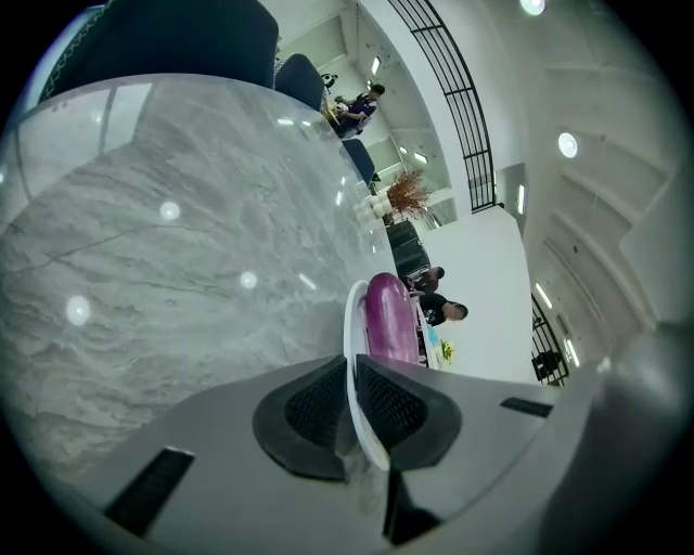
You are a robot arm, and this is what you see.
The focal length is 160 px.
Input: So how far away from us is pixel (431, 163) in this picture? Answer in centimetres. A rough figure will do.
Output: 375
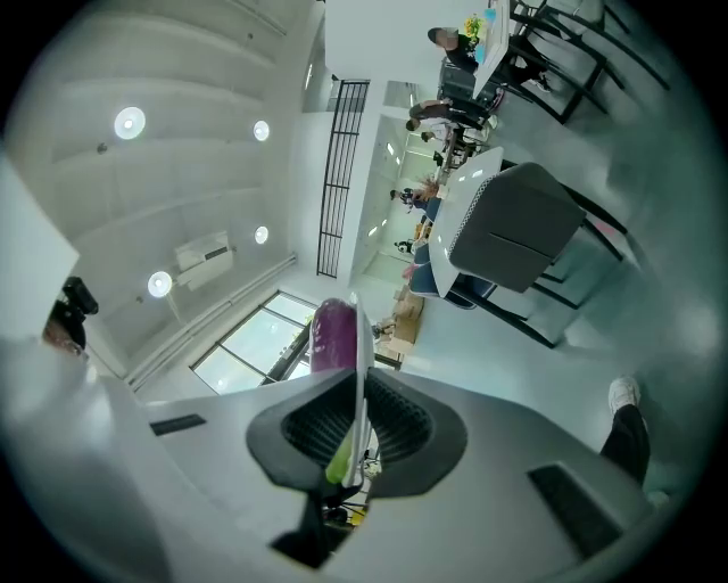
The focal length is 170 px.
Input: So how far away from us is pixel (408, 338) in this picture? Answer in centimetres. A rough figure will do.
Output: 399
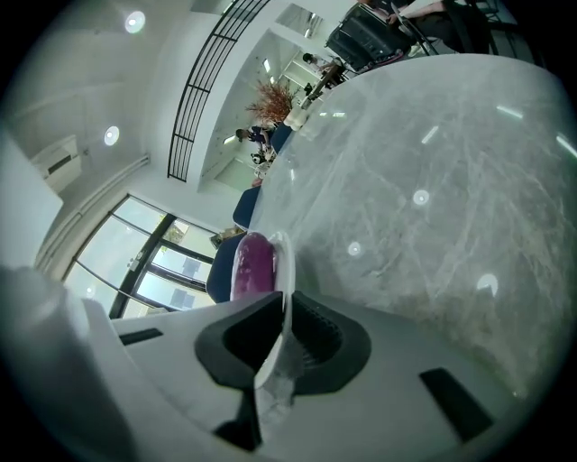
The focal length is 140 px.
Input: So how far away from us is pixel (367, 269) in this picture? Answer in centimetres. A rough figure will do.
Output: 9
